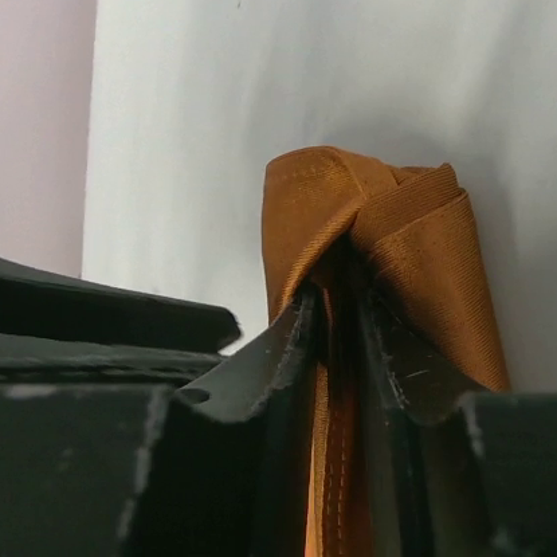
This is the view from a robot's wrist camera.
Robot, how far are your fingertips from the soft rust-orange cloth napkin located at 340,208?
1.3 inches
